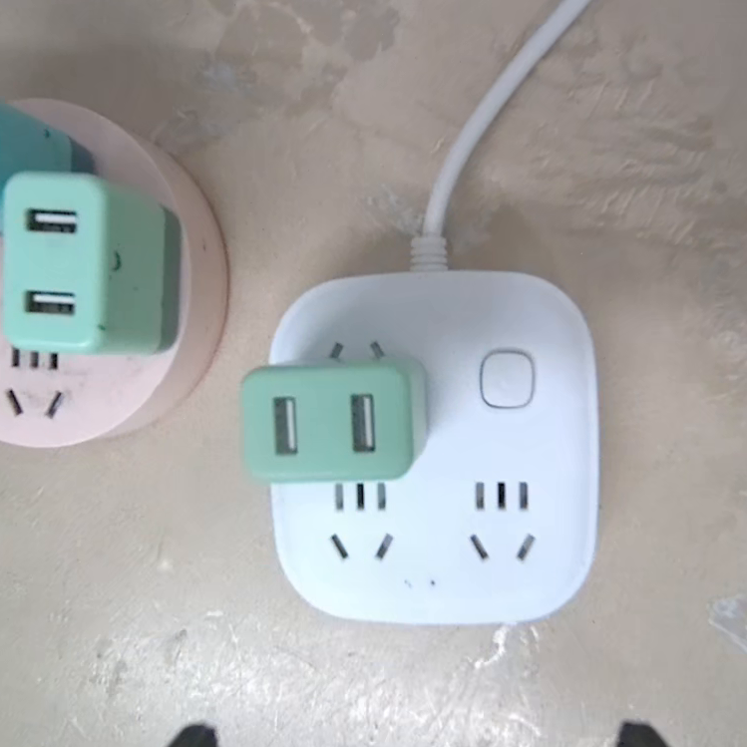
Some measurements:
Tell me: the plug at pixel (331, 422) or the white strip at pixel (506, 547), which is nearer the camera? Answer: The plug sits closer.
